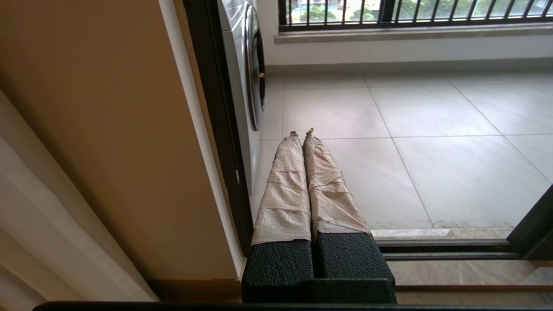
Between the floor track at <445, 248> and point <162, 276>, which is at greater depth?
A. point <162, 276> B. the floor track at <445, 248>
B.
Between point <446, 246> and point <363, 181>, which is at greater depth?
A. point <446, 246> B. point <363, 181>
B.
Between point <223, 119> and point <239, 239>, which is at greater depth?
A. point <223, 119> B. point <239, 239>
B.
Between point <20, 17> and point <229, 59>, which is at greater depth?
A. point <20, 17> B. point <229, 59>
B.
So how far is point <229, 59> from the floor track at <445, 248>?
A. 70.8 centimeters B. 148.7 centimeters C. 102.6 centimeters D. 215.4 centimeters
C.
